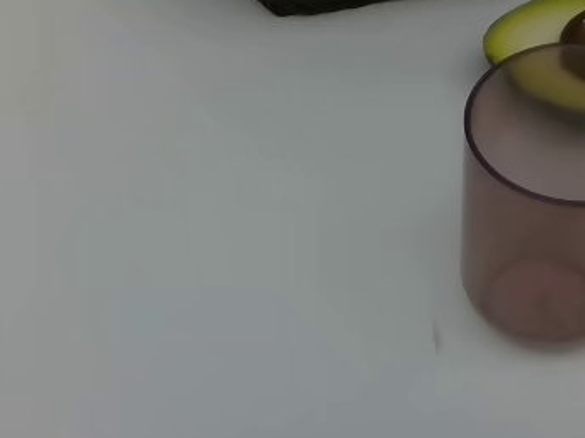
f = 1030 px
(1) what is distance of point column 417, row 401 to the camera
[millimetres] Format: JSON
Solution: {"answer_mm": 362}
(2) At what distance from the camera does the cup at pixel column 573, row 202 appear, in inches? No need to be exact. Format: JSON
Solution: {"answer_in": 12}
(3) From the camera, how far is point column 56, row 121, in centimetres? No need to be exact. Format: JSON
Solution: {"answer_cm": 45}
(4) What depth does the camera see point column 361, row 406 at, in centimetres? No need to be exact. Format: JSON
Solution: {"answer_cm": 36}
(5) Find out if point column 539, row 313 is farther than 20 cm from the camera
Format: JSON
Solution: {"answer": true}
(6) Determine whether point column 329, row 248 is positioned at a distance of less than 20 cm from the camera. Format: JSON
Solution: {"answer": false}
